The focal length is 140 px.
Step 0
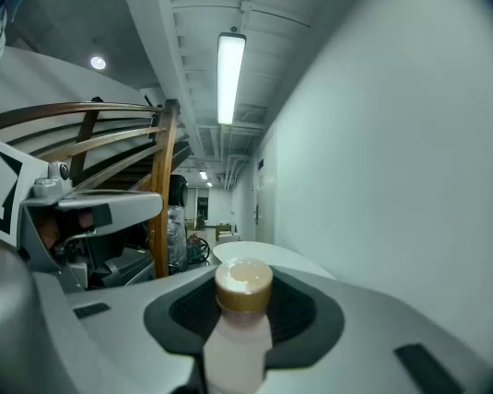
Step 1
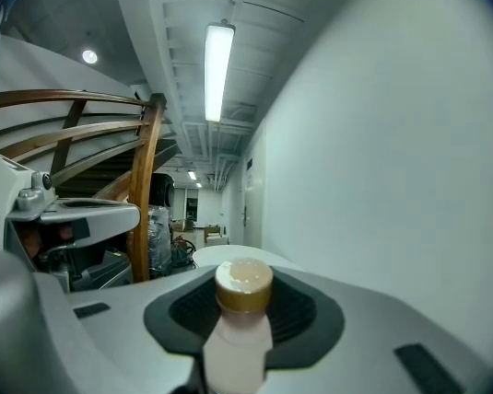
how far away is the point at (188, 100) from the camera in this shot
~134.3 cm.

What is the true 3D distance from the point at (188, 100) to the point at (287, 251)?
~180.1 cm.

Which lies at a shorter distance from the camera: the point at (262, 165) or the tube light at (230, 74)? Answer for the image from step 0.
The tube light at (230, 74).

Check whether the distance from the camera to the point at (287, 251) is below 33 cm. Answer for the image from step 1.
Nope.

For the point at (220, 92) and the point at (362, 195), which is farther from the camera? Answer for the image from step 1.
The point at (220, 92).

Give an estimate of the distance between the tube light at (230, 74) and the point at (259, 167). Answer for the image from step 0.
~118.8 cm.

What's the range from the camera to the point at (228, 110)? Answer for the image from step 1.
~157.3 cm.

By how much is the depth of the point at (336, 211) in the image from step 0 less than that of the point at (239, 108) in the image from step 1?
96.9 cm.

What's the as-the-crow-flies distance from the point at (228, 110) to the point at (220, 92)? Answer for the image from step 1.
~60.3 cm.

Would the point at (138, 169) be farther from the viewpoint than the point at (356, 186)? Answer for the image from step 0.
Yep.

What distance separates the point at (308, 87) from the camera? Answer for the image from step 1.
~60.3 cm.

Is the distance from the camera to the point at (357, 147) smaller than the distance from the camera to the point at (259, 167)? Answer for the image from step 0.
Yep.

